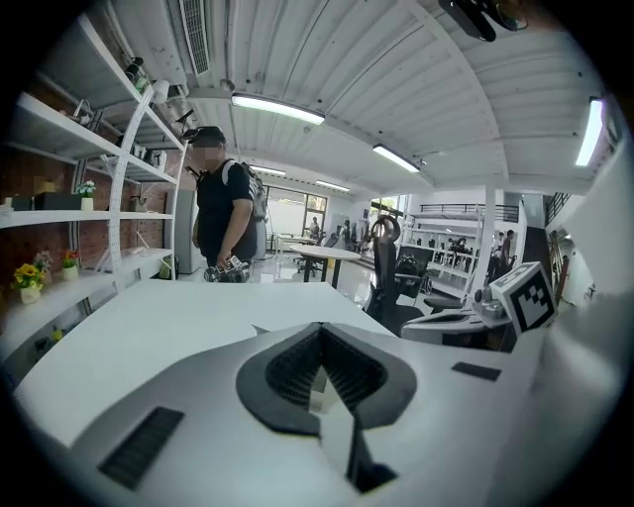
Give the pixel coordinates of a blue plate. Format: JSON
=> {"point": null}
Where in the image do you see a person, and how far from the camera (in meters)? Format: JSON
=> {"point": [223, 214], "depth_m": 0.8}
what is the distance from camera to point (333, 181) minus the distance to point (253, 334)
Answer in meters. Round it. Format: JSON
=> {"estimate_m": 4.1}
